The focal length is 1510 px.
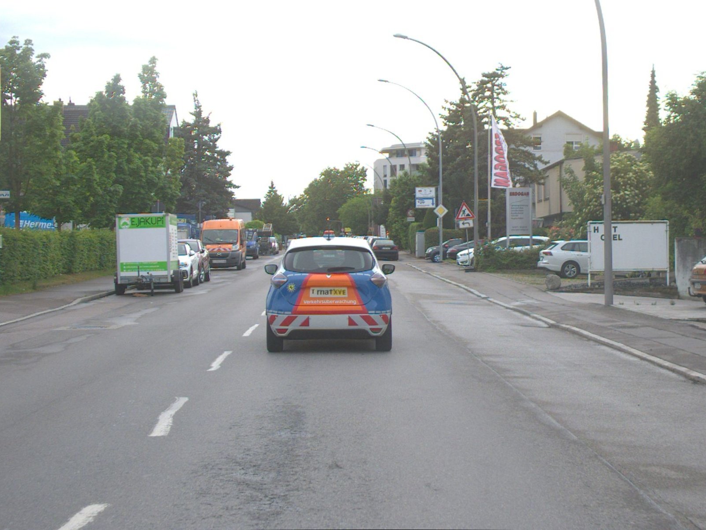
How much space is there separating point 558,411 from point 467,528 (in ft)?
18.3

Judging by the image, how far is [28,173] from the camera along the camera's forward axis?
156 feet

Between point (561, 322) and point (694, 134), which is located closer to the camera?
point (561, 322)

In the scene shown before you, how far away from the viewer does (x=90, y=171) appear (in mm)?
54951

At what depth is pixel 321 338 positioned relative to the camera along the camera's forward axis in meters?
19.5

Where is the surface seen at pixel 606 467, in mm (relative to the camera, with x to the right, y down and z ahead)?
(1729, 1368, 10283)

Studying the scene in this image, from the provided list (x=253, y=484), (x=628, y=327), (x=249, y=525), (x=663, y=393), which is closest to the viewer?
(x=249, y=525)

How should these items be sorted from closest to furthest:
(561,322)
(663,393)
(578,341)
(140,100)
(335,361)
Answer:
(663,393), (335,361), (578,341), (561,322), (140,100)

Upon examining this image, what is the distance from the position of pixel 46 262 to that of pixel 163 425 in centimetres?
3514

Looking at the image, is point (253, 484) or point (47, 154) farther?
point (47, 154)

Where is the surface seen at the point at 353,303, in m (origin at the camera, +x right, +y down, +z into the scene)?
(0.00, 0.49, 19.56)

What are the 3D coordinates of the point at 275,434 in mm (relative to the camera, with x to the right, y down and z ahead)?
(-614, 1331, 11947)

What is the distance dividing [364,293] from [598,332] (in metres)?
6.27

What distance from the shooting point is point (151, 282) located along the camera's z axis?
43162mm

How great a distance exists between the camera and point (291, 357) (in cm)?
1945

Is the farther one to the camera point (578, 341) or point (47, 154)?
point (47, 154)

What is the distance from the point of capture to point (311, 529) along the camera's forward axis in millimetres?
7940

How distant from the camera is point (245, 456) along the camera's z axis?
10.7 m

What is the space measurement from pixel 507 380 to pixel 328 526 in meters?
8.59

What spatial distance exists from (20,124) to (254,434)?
35364mm

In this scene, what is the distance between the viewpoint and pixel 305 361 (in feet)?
62.4

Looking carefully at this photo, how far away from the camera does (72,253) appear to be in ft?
170

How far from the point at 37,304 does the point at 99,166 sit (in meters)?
19.2
